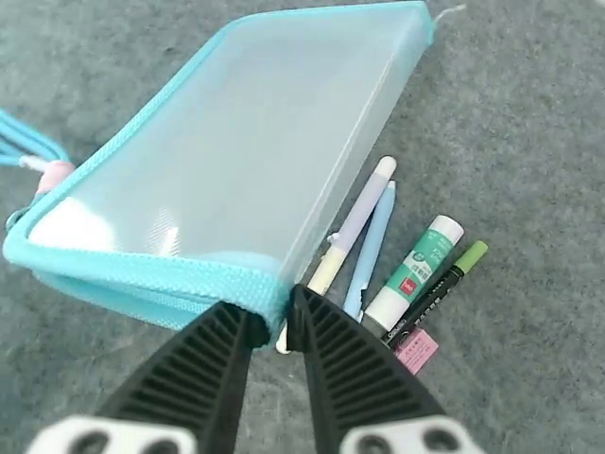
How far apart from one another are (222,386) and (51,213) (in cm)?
11.6

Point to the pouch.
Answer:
(255, 142)

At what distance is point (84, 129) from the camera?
0.26 meters

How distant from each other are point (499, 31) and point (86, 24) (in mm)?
281

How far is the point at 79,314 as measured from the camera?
24.7 cm

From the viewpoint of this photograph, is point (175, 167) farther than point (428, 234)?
No

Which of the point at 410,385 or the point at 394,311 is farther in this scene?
the point at 394,311

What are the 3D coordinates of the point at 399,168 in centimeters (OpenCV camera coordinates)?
(5.9, -4.0, 28.6)

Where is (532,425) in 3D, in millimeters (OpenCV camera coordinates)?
(144, 129, 279)

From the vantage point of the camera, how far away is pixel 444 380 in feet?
0.90

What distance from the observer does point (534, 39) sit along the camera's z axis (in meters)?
0.31

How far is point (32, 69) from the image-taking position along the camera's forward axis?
10.17 inches

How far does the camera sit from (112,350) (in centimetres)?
24.8

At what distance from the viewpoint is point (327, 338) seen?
4.11 inches

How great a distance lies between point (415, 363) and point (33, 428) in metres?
0.22

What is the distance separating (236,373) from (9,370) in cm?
21.2

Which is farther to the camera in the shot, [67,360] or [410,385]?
[67,360]

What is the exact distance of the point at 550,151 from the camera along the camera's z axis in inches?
11.93
